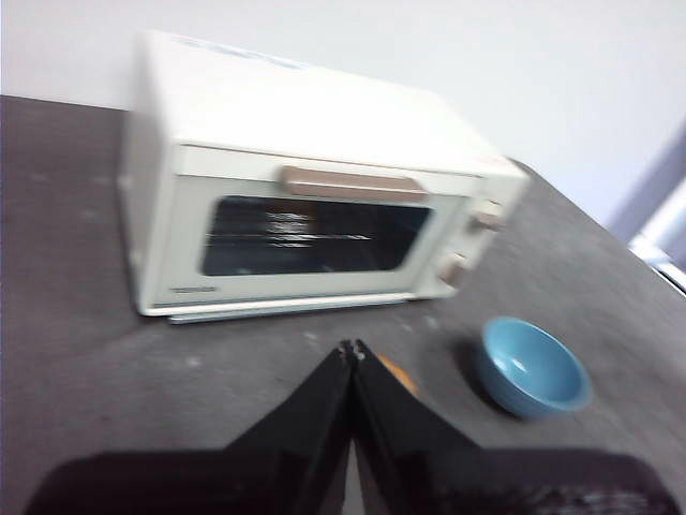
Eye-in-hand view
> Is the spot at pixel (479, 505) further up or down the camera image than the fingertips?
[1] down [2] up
1
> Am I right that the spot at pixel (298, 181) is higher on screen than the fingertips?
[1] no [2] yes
2
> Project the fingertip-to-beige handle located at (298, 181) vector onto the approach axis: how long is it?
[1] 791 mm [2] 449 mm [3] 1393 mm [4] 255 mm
4
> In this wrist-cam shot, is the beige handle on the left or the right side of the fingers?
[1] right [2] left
2
